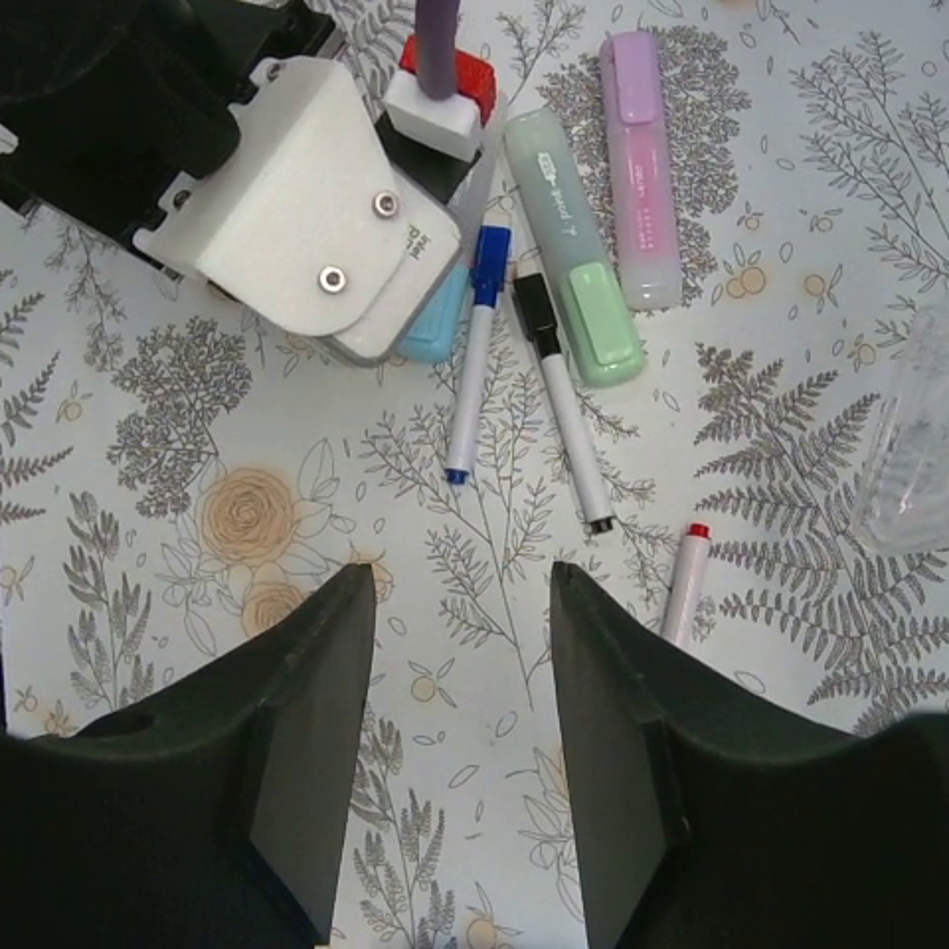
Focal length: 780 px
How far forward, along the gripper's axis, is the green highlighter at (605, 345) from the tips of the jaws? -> 0.147 m.
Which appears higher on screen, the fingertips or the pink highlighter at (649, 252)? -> The pink highlighter at (649, 252).
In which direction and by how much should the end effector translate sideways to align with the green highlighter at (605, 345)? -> Right by 0.053 m.
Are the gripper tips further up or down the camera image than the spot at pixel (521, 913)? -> Up.
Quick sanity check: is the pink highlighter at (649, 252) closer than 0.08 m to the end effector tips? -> No.
